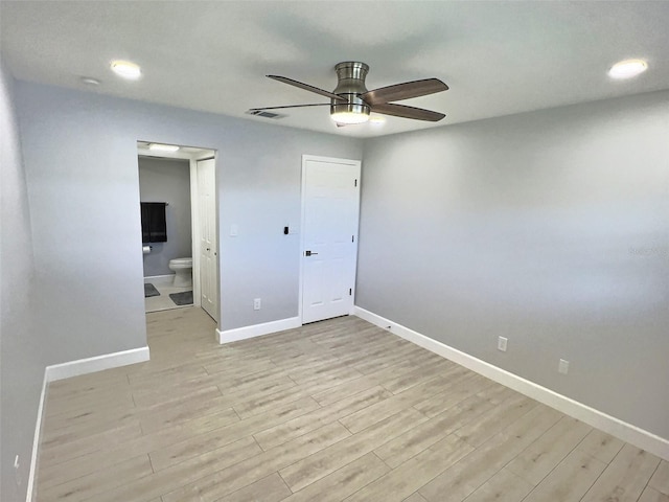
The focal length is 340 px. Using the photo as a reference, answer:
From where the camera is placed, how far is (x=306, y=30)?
5.19 feet

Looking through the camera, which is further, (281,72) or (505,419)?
(505,419)

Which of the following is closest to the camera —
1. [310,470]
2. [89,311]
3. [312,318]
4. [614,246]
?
[310,470]

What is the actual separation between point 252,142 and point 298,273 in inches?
64.0

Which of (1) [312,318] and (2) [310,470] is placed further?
(1) [312,318]

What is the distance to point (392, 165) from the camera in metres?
4.19

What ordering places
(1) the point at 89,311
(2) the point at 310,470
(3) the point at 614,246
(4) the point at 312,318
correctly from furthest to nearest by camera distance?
(4) the point at 312,318 > (1) the point at 89,311 > (3) the point at 614,246 > (2) the point at 310,470

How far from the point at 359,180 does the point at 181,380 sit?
3106 millimetres

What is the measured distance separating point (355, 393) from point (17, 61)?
3.32 meters

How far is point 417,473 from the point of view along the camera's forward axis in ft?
7.06

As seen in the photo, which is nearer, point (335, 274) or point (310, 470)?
point (310, 470)

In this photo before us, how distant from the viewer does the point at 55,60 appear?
2078 millimetres

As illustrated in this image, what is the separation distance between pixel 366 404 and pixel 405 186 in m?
2.42

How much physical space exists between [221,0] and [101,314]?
2.87 m

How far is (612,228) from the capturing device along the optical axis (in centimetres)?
252

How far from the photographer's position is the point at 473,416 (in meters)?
2.74

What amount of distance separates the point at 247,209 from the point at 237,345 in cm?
150

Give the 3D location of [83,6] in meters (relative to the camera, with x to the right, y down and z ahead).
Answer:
(-1.06, -1.03, 1.45)

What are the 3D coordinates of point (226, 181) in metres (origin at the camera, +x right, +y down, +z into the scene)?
(-1.13, -0.73, 3.60)

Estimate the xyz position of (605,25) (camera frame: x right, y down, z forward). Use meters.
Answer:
(1.14, -0.94, 1.44)

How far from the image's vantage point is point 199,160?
14.9 ft

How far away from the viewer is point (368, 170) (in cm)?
454

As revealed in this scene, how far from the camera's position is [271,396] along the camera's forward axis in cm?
289
